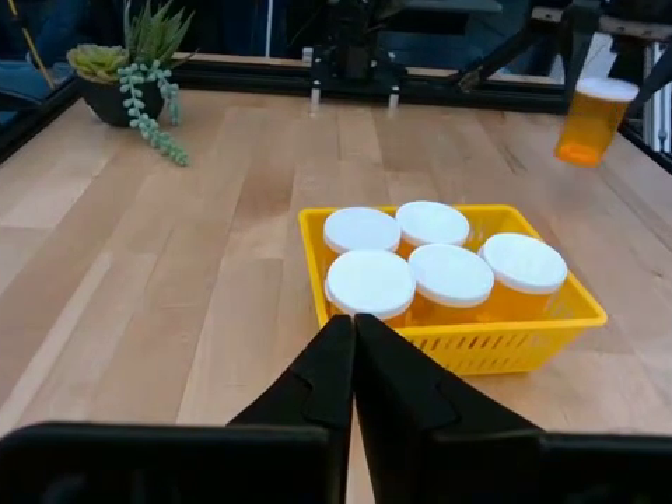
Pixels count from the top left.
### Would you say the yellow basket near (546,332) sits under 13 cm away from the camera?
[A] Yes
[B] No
B

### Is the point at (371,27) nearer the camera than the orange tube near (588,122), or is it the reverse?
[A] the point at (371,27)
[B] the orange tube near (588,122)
B

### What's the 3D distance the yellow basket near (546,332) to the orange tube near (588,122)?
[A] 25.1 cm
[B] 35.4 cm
A

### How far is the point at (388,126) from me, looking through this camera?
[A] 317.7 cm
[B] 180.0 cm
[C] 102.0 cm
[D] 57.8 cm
D

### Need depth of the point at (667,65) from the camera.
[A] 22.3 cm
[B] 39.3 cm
B

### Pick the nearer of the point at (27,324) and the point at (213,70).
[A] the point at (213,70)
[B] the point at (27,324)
B

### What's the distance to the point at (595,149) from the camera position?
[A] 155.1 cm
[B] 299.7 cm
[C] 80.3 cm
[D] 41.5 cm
D

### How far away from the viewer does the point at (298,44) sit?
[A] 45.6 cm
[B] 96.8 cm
B

